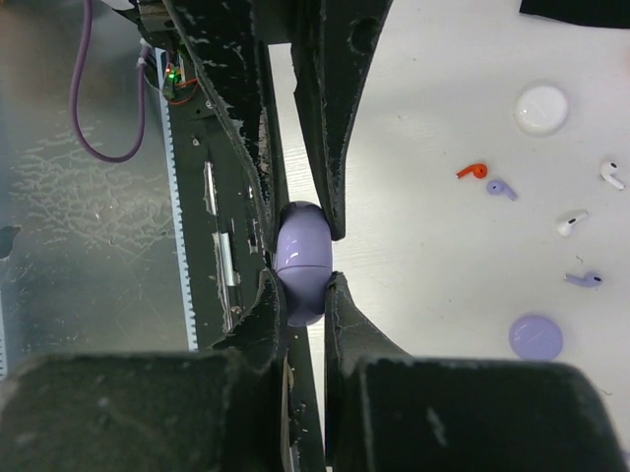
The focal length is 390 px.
[request] Estimate the distance that separates the surface at (x=536, y=221) and the surface at (x=58, y=260). Measure in mm. Tell me briefly.
[reply] Looks like 651 mm.
[request] From the camera, how far is the surface at (x=576, y=274) (mm)? Tell me briefly.
[reply] Looks like 397 mm.
[request] Please report the distance between the lens and the surface at (x=536, y=221). Measure in mm. Answer in a sentence.
[reply] The surface at (x=536, y=221) sits about 407 mm away.
[request] how far away is the surface at (x=457, y=58) from the camera in this shot
Measure in mm. Tell me briefly.
[reply] Depth: 430 mm.
[request] What's farther from the viewpoint: the surface at (x=128, y=60) or the surface at (x=509, y=283)? Tell me briefly.
[reply] the surface at (x=128, y=60)
